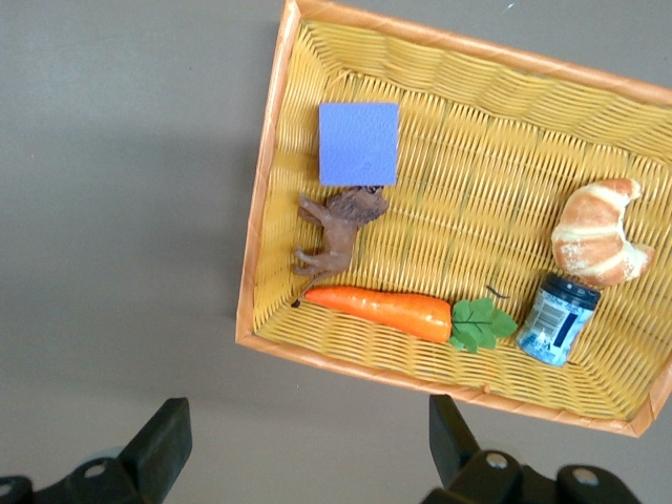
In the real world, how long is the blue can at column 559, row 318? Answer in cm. 7.7 cm
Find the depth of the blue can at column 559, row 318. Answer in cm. 36.3 cm
